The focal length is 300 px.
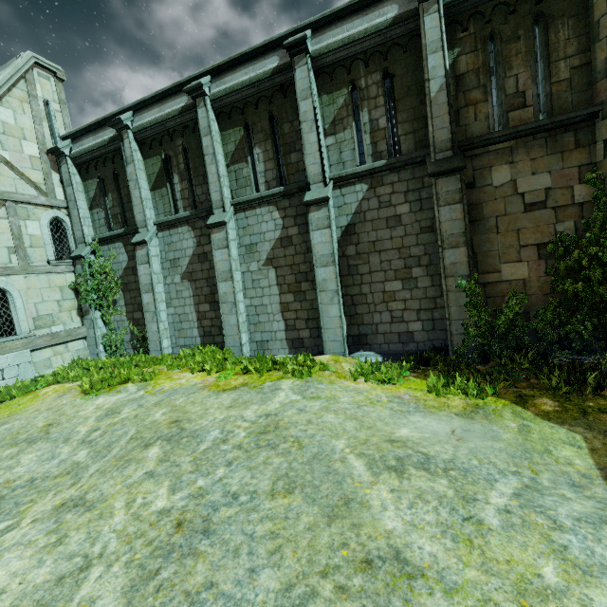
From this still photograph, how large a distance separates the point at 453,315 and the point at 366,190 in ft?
14.7

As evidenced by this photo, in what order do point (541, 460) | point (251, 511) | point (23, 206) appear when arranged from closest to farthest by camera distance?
point (251, 511) < point (541, 460) < point (23, 206)

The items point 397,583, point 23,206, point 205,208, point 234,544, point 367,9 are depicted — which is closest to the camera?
point 397,583

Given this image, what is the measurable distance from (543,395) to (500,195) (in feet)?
17.0

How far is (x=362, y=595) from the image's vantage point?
7.86 ft

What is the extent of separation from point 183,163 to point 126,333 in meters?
7.50

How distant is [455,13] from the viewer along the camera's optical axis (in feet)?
25.9

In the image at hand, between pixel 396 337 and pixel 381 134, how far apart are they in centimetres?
607

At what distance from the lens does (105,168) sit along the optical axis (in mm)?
12906

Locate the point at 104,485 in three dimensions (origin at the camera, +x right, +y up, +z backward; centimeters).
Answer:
(-286, -261, -436)

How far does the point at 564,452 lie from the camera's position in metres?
4.22

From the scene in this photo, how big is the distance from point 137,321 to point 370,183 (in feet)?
35.8

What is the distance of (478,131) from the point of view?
8.19 m

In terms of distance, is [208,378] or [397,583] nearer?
[397,583]

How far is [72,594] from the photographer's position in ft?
9.05

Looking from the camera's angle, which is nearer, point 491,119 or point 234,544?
point 234,544

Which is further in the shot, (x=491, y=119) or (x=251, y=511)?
(x=491, y=119)

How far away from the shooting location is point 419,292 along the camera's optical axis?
29.2 feet

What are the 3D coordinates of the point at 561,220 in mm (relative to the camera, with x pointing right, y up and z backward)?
(6513, 2091, -7648)

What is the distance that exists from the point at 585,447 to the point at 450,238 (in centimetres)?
537

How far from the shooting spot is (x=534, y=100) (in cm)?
766

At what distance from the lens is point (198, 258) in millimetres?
11711

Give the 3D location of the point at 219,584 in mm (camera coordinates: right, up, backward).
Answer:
(-732, -2452, -2646)
